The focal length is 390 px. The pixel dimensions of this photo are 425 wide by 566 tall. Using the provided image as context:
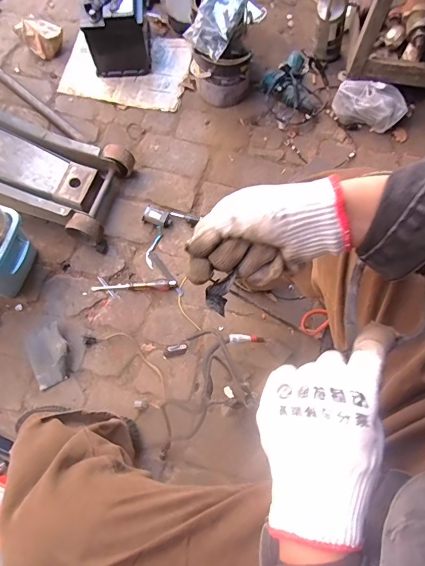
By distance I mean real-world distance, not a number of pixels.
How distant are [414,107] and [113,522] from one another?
3.973 feet

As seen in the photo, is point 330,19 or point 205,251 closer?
point 205,251

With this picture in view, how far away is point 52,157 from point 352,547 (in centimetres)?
102.1

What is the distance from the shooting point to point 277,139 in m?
1.09

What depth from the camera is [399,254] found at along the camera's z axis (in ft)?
1.01

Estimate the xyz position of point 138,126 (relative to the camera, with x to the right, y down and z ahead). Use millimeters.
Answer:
(-209, -443, 1104)

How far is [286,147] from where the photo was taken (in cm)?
108.0

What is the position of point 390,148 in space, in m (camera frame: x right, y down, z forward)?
(0.489, -0.368, 1.075)

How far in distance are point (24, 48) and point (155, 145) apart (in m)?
0.53

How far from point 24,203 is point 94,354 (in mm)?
409

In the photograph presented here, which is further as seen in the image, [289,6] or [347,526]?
[289,6]

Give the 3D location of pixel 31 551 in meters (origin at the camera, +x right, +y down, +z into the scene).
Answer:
(-0.179, 0.266, 0.374)

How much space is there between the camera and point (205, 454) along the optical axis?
858mm

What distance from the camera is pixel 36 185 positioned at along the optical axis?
96.7 cm

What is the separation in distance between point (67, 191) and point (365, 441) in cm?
92.0

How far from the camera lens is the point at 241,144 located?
1.09 metres

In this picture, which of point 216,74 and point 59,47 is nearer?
point 216,74

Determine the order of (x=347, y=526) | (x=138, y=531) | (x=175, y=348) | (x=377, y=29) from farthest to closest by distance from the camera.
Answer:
(x=377, y=29)
(x=175, y=348)
(x=138, y=531)
(x=347, y=526)

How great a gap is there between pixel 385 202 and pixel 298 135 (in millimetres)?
872

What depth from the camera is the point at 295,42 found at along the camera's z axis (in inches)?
48.66

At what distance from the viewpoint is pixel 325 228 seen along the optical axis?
0.996 ft

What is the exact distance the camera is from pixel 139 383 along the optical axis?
89.9cm

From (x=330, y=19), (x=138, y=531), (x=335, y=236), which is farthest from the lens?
(x=330, y=19)
